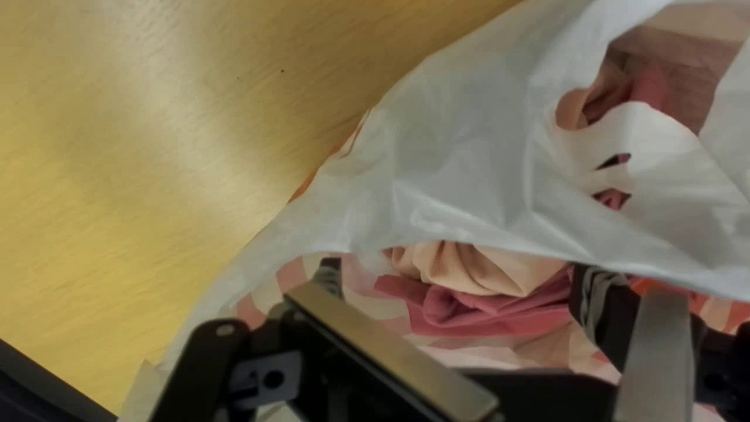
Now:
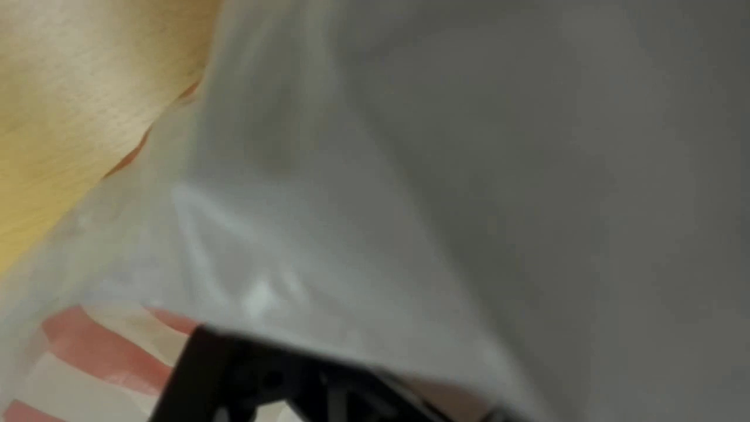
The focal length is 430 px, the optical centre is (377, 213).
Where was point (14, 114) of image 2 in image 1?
[206, 170]
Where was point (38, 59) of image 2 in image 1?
[226, 132]
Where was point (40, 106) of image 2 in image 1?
[223, 163]
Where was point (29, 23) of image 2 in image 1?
[224, 110]
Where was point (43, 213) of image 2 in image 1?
[214, 239]
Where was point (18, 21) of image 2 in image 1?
[218, 110]
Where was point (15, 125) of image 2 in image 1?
[206, 177]
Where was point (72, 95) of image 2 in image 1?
[244, 154]
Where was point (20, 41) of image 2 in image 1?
[217, 122]
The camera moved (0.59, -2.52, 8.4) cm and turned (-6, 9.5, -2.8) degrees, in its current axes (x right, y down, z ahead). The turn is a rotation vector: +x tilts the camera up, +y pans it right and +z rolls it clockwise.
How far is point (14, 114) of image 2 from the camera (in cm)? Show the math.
Same point in image 1: (206, 170)
Lens distortion: small
Without the rotation = (206, 170) rotated by (6, -9.5, 2.8) degrees = (116, 107)
Disparity in x = 116 - 14 = 102 px
Pixels from centre = 116 - 377 = -261 px
Depth = (focal length * move right - pixels from centre * move ahead) / disparity = (430 * 0.59 - (-261) * 8.4) / 102 = (253.7 - (-2192.4)) / 102 = 2446.1 / 102 = 24.0 cm
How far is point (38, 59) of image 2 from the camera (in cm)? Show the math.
Same point in image 1: (226, 132)
Lens distortion: small
Without the rotation = (226, 132) rotated by (6, -9.5, 2.8) degrees = (140, 66)
Disparity in x = 140 - 38 = 102 px
Pixels from centre = 140 - 377 = -237 px
Depth = (focal length * move right - pixels from centre * move ahead) / disparity = (430 * 0.59 - (-237) * 8.4) / 102 = (253.7 - (-1990.8)) / 102 = 2244.5 / 102 = 22.0 cm
